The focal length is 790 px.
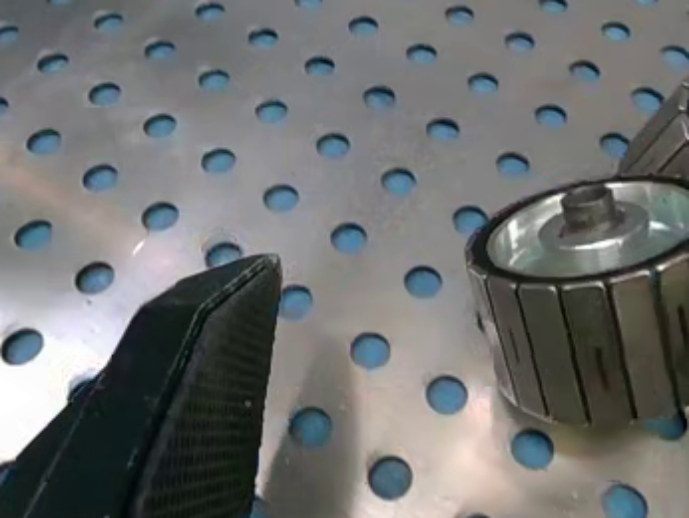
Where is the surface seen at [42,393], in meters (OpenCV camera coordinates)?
(-0.045, 0.020, 0.125)

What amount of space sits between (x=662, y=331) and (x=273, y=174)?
0.260ft

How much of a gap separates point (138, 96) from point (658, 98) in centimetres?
10.6

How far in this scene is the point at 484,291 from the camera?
0.325ft

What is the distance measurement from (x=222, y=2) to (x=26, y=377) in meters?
0.091

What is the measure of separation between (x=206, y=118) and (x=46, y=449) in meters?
0.096

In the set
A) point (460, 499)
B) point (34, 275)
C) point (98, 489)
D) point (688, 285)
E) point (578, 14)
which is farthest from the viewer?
point (578, 14)

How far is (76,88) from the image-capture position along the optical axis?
16.0 centimetres

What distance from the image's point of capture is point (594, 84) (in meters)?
0.155

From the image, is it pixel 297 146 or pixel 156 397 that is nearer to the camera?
pixel 156 397

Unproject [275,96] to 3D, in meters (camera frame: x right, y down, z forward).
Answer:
(-0.013, -0.032, 0.157)

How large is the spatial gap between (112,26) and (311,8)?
0.043 metres

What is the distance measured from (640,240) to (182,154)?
8.9 cm

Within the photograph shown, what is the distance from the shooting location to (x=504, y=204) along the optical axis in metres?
0.140

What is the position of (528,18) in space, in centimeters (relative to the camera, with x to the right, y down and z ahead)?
(4.1, -5.3, 16.7)

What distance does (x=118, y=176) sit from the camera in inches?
5.80

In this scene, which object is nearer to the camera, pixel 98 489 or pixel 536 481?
pixel 98 489

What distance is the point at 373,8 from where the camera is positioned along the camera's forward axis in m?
0.170

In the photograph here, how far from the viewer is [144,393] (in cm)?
7.1

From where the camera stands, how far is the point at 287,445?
0.118 m

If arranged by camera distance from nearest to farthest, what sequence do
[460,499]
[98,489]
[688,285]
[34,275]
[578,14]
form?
[98,489] → [688,285] → [460,499] → [34,275] → [578,14]

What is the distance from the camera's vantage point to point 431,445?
118 mm

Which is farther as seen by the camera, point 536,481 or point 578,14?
point 578,14
